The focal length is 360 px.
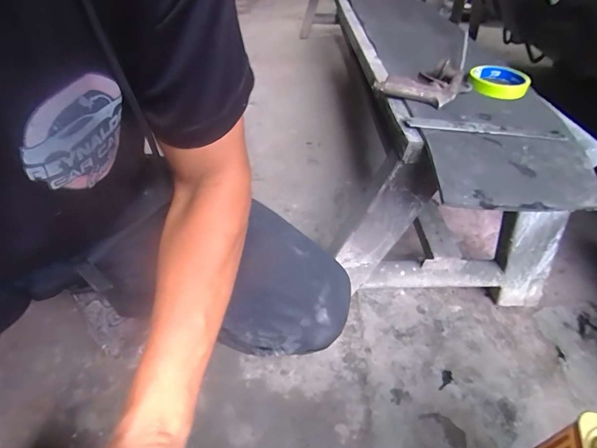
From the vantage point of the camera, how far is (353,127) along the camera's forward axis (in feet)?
3.683

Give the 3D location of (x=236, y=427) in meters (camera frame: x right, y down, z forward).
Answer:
(-0.089, 0.296, 0.518)

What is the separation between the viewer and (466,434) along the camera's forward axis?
20.04 inches

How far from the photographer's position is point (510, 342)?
0.621 metres

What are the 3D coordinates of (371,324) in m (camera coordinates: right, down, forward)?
(0.132, 0.180, 0.639)

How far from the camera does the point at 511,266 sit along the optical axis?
1.976 feet

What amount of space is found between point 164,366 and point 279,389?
29.5cm

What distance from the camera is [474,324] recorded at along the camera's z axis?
642 mm

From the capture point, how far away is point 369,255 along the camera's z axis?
57.8cm

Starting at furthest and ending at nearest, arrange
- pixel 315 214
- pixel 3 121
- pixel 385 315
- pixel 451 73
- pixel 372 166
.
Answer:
pixel 372 166, pixel 315 214, pixel 385 315, pixel 451 73, pixel 3 121

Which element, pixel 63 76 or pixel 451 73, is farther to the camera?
pixel 451 73

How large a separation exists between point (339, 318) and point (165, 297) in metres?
0.187

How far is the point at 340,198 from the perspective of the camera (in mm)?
889

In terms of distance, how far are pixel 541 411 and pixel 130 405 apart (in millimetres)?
568

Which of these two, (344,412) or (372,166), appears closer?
(344,412)

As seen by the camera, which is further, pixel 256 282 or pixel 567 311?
pixel 567 311

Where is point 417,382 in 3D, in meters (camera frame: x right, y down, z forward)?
(0.189, 0.250, 0.561)

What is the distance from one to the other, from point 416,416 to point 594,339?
37.9cm

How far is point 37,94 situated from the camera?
7.35 inches

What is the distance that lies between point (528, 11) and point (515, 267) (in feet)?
1.761

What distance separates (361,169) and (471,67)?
415 millimetres

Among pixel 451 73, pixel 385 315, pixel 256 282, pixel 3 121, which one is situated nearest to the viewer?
pixel 3 121

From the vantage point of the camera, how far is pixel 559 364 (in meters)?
0.593
